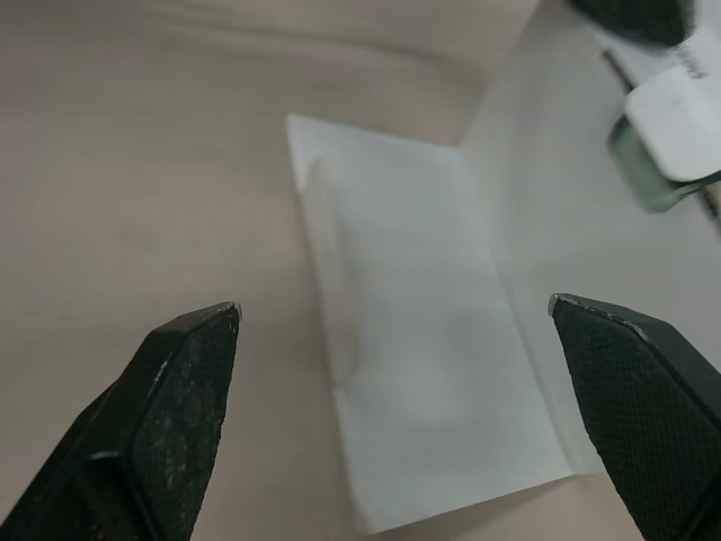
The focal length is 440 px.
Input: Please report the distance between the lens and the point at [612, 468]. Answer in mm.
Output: The depth is 77 mm.
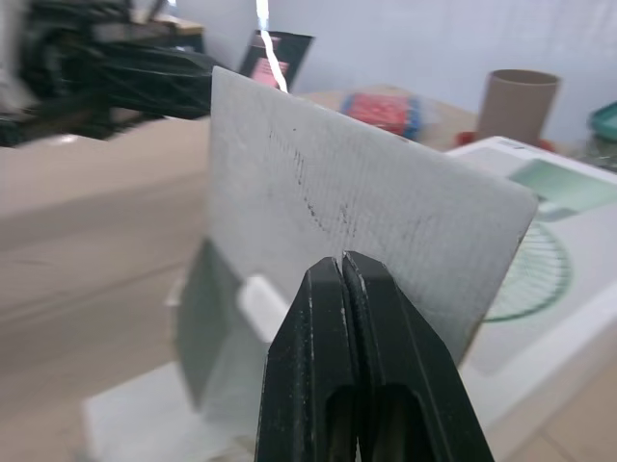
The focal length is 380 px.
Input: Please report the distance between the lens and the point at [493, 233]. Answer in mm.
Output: The depth is 73 mm.
